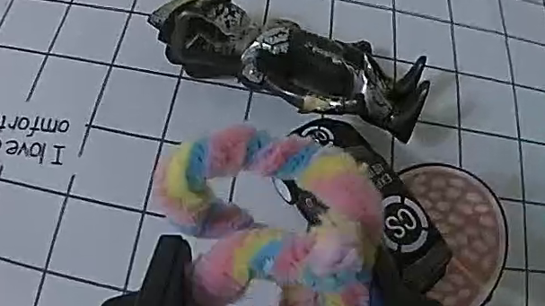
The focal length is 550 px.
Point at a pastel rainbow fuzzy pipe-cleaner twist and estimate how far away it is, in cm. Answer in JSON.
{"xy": [320, 270], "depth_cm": 9.7}
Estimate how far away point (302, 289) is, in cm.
10.1
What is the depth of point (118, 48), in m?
0.22
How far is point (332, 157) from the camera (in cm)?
10.6
